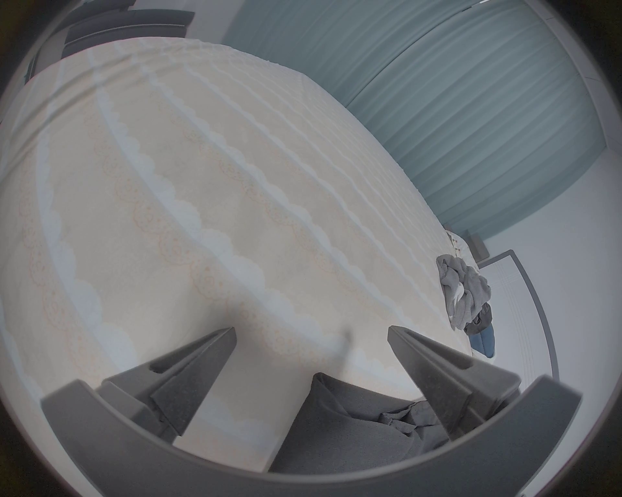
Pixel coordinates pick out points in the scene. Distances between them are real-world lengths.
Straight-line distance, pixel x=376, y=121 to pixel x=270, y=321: 59.2 inches.
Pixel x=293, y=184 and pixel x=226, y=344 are 6.0 inches apart.
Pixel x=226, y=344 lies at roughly 2.9 inches from the camera.
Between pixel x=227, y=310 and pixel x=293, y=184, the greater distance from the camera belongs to pixel x=293, y=184.
